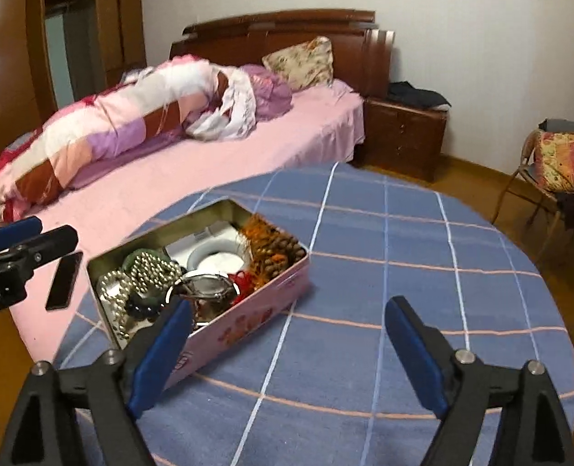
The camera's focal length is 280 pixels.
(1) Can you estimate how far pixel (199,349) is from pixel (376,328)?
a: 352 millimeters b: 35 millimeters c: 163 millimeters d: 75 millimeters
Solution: c
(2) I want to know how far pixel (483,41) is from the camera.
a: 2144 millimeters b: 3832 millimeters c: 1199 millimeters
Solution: c
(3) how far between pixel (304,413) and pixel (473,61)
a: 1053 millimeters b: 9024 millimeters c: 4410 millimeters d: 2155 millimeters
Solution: d
